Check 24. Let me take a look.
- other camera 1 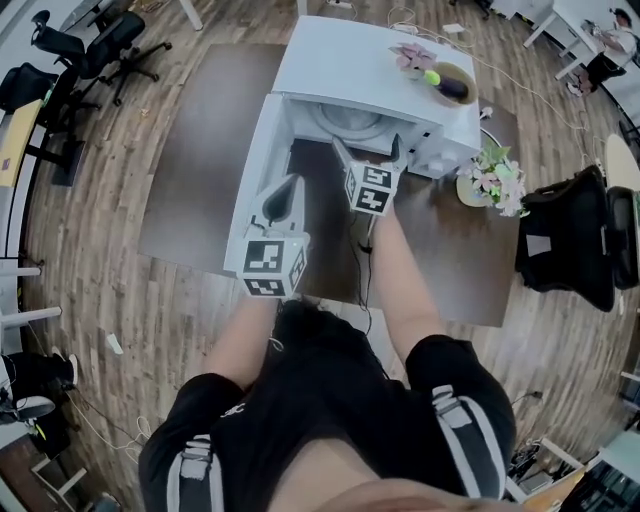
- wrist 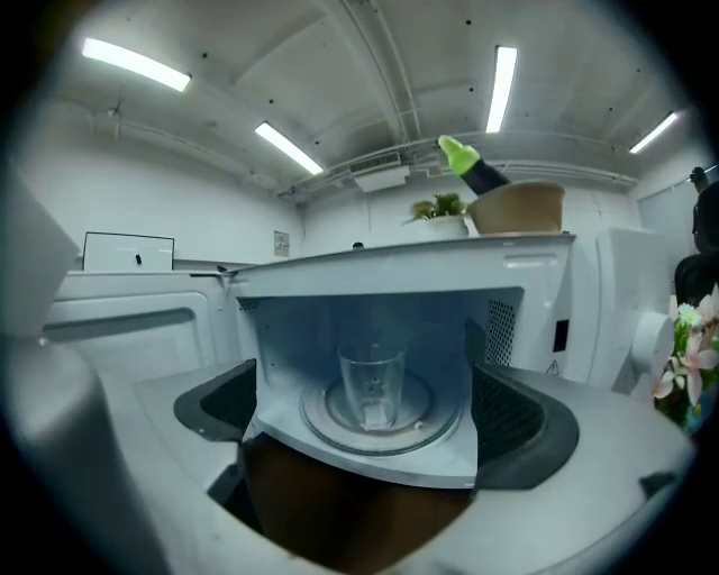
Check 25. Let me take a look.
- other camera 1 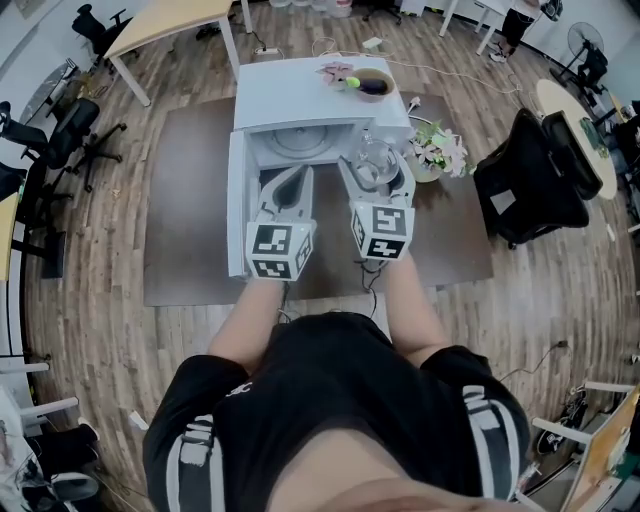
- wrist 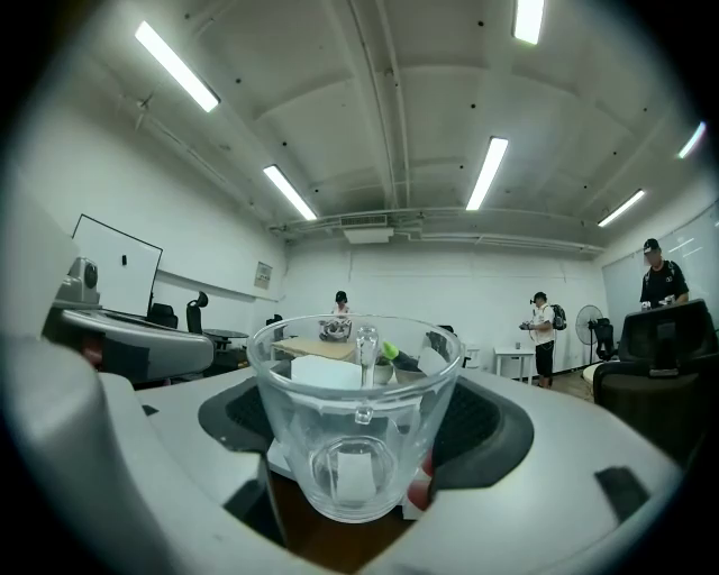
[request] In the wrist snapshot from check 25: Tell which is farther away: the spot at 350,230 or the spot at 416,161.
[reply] the spot at 350,230
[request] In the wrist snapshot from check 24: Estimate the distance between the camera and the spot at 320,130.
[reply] around 2.18 m
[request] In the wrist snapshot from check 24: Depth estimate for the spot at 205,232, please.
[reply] around 2.12 m
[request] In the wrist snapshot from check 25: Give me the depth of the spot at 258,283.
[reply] around 3.52 m
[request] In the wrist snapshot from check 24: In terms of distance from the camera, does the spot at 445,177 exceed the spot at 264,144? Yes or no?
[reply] yes
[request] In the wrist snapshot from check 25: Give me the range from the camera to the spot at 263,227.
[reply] around 3.50 m
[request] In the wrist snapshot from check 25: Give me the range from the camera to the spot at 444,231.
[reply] around 3.39 m
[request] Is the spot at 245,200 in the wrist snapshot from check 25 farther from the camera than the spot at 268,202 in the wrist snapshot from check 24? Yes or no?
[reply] no
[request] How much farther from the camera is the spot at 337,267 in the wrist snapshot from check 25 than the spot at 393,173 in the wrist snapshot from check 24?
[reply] 1.30 m
